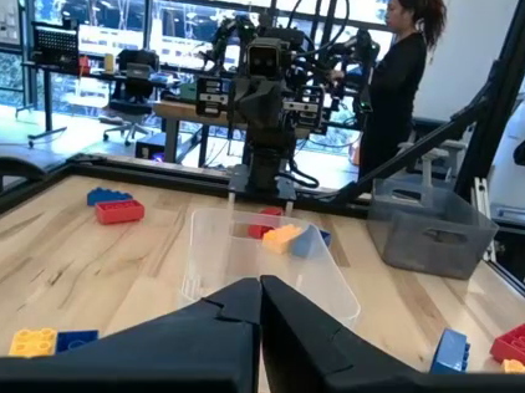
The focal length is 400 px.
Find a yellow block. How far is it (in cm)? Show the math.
Location: (32, 343)
Edge pixels: (11, 342), (55, 342)
Apparent size = 55 − 11 = 44 px
Physical size ≈ 3.3 cm
Distance = focal length × physical size / apparent size = 400 × 3.3 / 44 = 30.0 cm
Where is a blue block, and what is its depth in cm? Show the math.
Location: (449, 361)
Edge pixels: (437, 350), (467, 360)
Apparent size = √((467 − 437)² + (360 − 350)²) = 32 px
Physical size ≈ 2.9 cm
Distance = focal length × physical size / apparent size = 400 × 2.9 / 32 = 36.2 cm
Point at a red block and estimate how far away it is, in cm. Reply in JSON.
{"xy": [524, 345], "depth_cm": 39.7}
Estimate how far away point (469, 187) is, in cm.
70.9
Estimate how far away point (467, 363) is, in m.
0.391
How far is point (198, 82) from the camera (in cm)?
60.5
